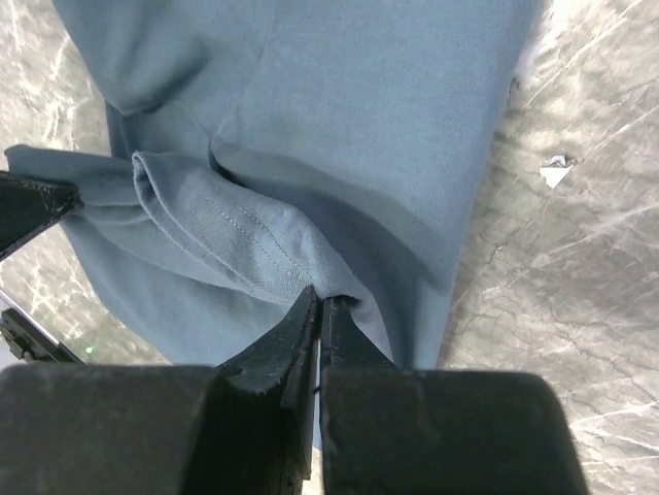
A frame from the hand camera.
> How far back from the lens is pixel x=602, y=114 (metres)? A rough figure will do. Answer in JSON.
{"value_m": 0.13}
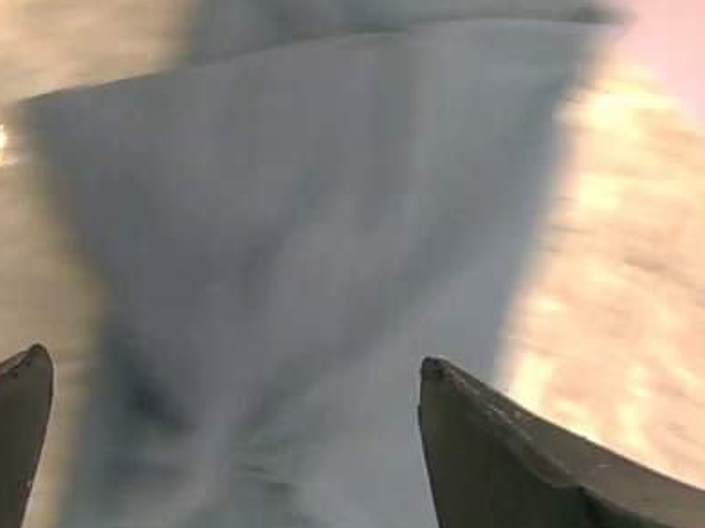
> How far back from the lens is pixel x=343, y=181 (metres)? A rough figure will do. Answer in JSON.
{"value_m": 0.34}
